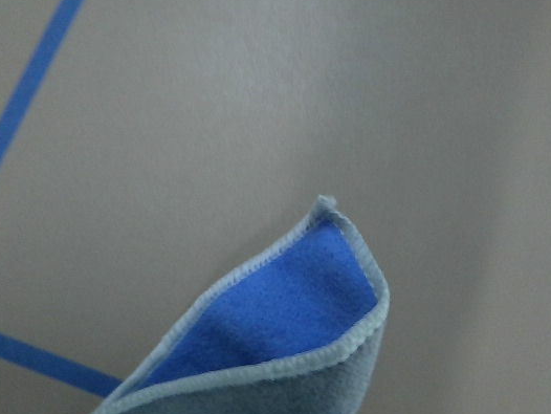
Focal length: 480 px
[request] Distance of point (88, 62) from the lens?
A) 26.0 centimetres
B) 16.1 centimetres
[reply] A)
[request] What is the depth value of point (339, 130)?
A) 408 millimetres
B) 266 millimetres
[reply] B)
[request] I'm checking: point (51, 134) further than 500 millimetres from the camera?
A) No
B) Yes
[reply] A)
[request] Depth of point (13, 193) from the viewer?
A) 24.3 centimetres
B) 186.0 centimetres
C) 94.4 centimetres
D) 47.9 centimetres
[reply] A)
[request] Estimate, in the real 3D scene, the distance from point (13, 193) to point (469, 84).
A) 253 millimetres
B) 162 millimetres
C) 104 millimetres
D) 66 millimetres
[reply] A)
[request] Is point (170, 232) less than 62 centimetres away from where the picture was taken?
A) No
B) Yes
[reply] B)
